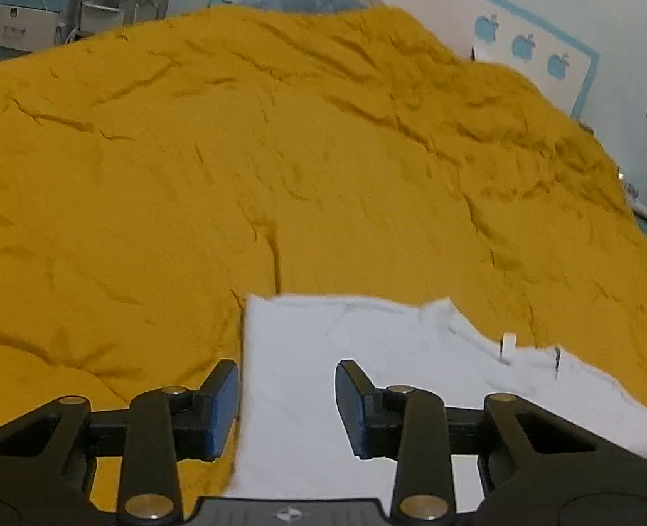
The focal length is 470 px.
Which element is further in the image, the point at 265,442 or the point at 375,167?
the point at 375,167

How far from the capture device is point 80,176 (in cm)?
40.9

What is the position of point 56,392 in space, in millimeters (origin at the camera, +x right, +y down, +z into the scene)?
(-156, 78, 235)

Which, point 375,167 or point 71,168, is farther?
point 375,167

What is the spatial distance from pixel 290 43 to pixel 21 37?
3.861 feet

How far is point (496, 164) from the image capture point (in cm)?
95.8

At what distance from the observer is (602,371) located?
46.7 centimetres

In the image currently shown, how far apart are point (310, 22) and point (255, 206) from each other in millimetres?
931

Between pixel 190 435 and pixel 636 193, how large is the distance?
2062 mm

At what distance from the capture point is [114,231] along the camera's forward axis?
1.206ft

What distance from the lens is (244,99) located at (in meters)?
0.77

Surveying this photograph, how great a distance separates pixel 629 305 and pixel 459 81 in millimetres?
885

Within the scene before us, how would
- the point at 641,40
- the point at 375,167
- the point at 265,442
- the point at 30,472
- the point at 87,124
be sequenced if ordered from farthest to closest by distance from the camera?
the point at 641,40 → the point at 375,167 → the point at 87,124 → the point at 265,442 → the point at 30,472

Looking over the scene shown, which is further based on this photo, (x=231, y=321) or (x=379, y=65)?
(x=379, y=65)

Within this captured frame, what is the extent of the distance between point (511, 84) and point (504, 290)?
3.655 feet

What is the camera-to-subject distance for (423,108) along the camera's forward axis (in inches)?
47.00

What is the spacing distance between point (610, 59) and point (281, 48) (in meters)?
1.53

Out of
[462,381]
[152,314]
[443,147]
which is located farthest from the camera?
[443,147]

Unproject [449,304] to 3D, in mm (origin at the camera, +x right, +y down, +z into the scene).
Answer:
(123, 41, 445)

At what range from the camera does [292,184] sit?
56.2 cm

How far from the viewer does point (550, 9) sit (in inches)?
61.41

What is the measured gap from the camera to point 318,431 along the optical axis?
28.6 centimetres

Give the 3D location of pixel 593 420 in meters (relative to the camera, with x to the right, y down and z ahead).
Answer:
(0.274, 0.157, 0.392)
